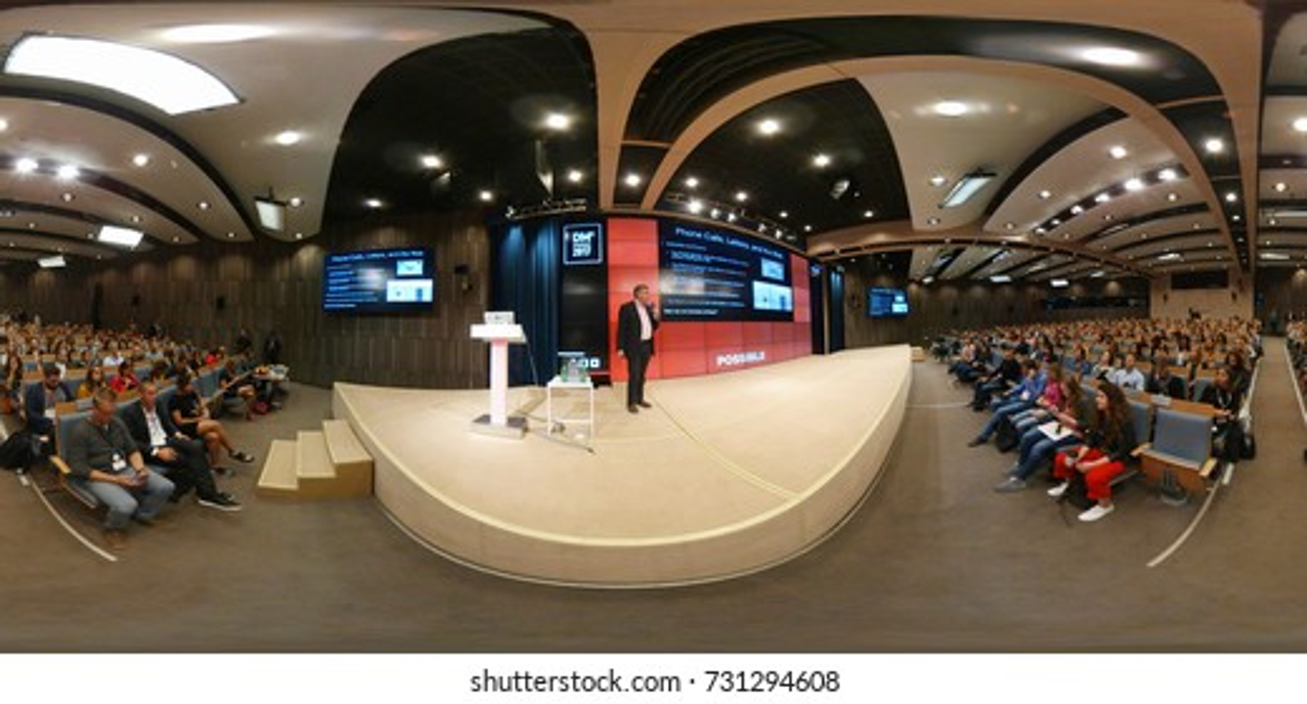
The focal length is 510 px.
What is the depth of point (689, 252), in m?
4.661
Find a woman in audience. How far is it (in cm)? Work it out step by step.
Pixel: (1099, 451)
Edge pixels: (1082, 519), (1119, 388)
Apparent size = sqrt((1119 - 1082)^2 + (519 - 388)^2) = 136 px
Physical size: about 129.2 cm
Depth = focal length * physical size / apparent size = 510 * 129.2 / 136 = 484.5 cm
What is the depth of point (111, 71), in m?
4.287
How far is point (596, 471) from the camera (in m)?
4.623
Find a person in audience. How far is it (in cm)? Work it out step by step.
Pixel: (114, 468)
Edge pixels: (91, 403), (144, 524)
Apparent size = sqrt((144 - 91)^2 + (524 - 403)^2) = 132 px
Physical size: about 112.0 cm
Depth = focal length * physical size / apparent size = 510 * 112.0 / 132 = 432.7 cm
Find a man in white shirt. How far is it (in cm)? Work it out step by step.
Pixel: (174, 451)
Edge pixels: (134, 403), (222, 509)
Apparent size = sqrt((222 - 134)^2 + (509 - 403)^2) = 138 px
Physical size: about 122.0 cm
Depth = focal length * physical size / apparent size = 510 * 122.0 / 138 = 450.9 cm
